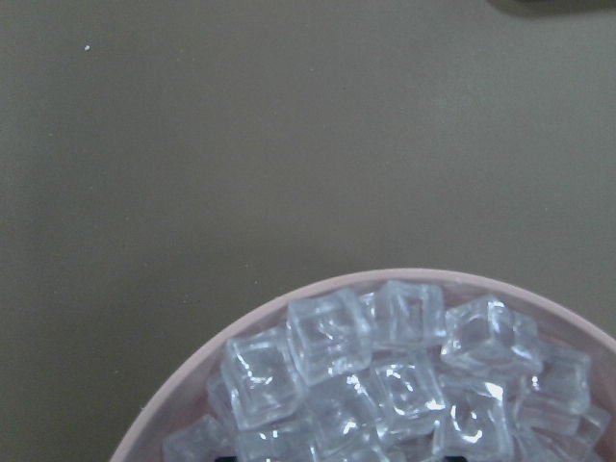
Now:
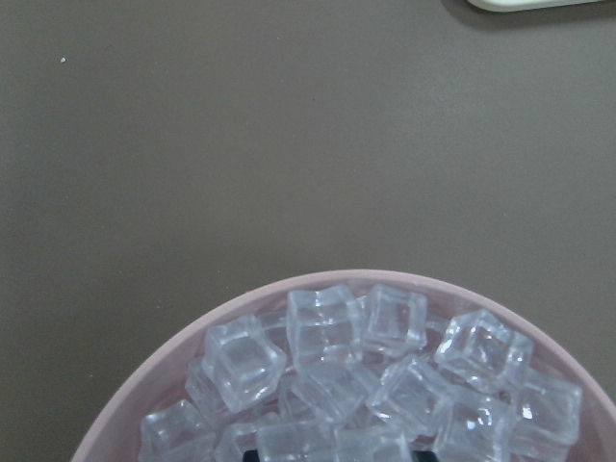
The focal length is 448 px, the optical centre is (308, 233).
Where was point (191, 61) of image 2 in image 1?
[217, 47]
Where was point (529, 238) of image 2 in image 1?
[571, 234]
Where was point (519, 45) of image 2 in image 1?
[559, 32]
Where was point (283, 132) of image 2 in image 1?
[313, 121]
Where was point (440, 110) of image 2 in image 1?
[476, 99]
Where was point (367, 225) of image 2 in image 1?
[401, 219]
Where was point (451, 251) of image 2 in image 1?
[489, 247]
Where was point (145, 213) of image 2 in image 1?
[171, 204]
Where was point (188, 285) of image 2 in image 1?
[215, 279]
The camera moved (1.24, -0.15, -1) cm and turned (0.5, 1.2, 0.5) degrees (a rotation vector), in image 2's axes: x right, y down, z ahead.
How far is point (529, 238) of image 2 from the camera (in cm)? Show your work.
In image 1: (571, 234)
Lens distortion: small
With the camera's turn undone = (571, 234) rotated by (-0.5, -1.2, -0.5) degrees = (559, 236)
Disparity in x = 559 − 529 = 30 px
Pixels from centre = 559 − 308 = 251 px
Depth = (focal length × move right − pixels from centre × move ahead) ÷ disparity = (448 × 1.24 − 251 × (-1)) ÷ 30 = (555.52 − (-251)) ÷ 30 = 806.52 ÷ 30 = 26.9 cm
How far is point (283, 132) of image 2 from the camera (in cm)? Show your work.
In image 1: (313, 121)
Lens distortion: small
With the camera's turn undone = (313, 121) rotated by (-0.5, -1.2, -0.5) degrees = (303, 125)
Disparity in x = 303 − 283 = 20 px
Pixels from centre = 303 − 308 = -5 px
Depth = (focal length × move right − pixels from centre × move ahead) ÷ disparity = (448 × 1.24 − (-5) × (-1)) ÷ 20 = (555.52 − 5) ÷ 20 = 550.52 ÷ 20 = 27.5 cm
